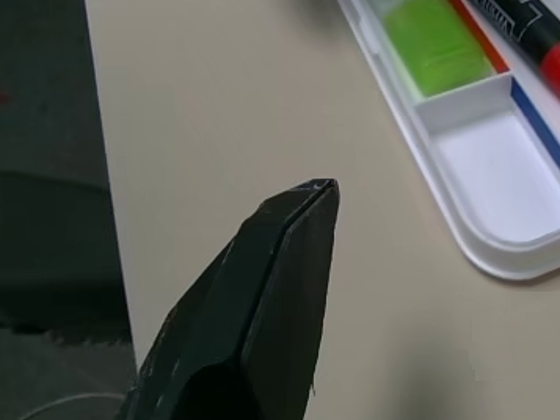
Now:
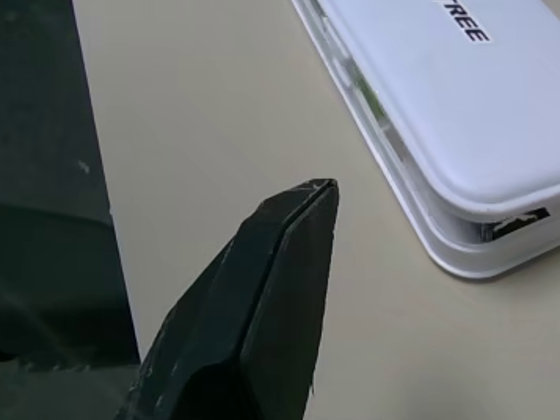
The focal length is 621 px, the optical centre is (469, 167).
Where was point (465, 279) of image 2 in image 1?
[493, 278]
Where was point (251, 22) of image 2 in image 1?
out of view
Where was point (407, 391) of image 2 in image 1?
[432, 400]
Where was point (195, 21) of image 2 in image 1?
out of view
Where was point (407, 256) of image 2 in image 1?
[434, 246]
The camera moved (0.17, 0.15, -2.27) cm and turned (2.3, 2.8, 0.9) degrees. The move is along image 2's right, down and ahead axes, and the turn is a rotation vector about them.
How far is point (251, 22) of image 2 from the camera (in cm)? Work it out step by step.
In image 1: out of view, so can't triangulate
Depth ≈ 26.7 cm
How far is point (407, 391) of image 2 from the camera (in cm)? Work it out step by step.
In image 1: (432, 400)
Lens distortion: small
With the camera's turn undone = (432, 400) rotated by (-2.3, -2.8, -0.9) degrees = (405, 431)
Parallax in y = 431 - 391 = 40 px
Pixels from centre = 431 - 167 = 264 px
Depth = (focal length × move down - pixels from centre × move ahead) / parallax = (621 × 0.15 - 264 × (-2.27)) / 40 = (93.15 - (-599.28)) / 40 = 692.43 / 40 = 17.3 cm
